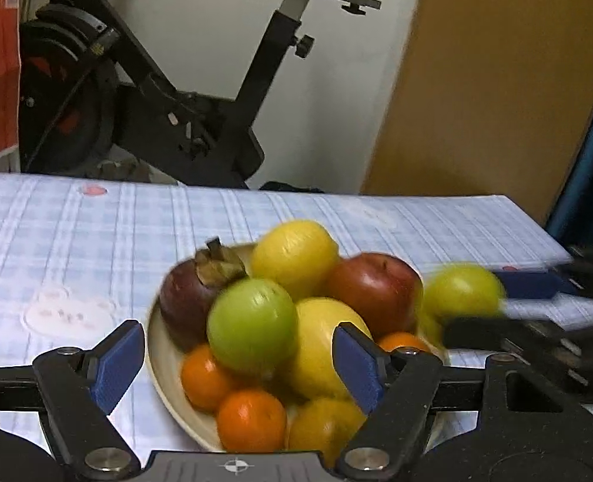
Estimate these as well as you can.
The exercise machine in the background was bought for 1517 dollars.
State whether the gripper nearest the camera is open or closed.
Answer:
It is open.
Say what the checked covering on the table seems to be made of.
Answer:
It seems to be made of fabric or a thin, cloth-like plastic.
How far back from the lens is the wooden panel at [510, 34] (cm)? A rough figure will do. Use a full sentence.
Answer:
Seen from the camera, the wooden panel at [510, 34] lies at a depth of 51cm.
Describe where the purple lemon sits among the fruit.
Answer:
The lemon is yellow, not purple, and it sits at the back of the bowl, beside the red apple.
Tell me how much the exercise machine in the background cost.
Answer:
1517 dollars
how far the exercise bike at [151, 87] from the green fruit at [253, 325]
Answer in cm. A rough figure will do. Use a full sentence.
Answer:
The Euclidean distance from the exercise bike at [151, 87] to the green fruit at [253, 325] measures 72cm.
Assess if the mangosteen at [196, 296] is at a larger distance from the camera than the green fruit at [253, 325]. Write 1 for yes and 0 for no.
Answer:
1
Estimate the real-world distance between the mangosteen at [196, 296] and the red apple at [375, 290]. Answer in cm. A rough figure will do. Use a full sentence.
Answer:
In the real scene, the mangosteen at [196, 296] and the red apple at [375, 290] are separated by 11cm, point to point.
